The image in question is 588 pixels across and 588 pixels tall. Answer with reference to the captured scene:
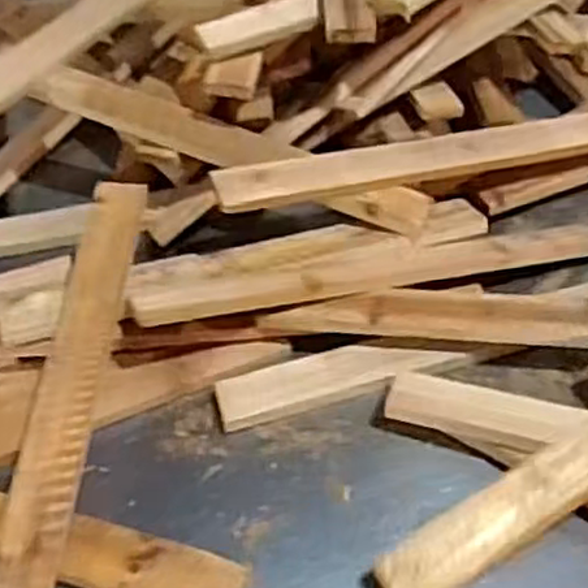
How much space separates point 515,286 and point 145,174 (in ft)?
1.48

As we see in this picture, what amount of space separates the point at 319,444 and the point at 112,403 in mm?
195

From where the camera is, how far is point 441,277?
90.6cm

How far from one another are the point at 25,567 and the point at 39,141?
60.9 centimetres

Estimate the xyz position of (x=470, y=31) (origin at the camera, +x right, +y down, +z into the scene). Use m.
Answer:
(0.207, -0.308, 1.030)

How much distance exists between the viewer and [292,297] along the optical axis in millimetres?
831

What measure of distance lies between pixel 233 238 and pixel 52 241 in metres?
0.20

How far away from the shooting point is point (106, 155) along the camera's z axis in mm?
1103

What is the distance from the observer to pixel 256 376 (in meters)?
0.84

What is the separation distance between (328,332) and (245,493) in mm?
172

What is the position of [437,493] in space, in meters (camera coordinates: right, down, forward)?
(0.121, 0.168, 0.741)

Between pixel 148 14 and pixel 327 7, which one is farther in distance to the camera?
pixel 148 14

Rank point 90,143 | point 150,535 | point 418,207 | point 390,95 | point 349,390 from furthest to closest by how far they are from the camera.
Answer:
point 90,143, point 390,95, point 418,207, point 349,390, point 150,535

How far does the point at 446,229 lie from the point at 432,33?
261 mm

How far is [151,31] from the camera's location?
1196 mm

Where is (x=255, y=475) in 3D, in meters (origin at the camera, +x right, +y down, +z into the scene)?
(-0.033, 0.158, 0.764)

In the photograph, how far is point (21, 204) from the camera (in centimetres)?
107.7

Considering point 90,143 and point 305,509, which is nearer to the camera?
point 305,509

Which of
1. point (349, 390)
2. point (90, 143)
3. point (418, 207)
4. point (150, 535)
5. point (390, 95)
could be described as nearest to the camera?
point (150, 535)

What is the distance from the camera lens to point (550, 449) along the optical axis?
0.71 metres

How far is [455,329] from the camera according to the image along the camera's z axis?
831 millimetres

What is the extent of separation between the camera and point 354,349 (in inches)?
33.99
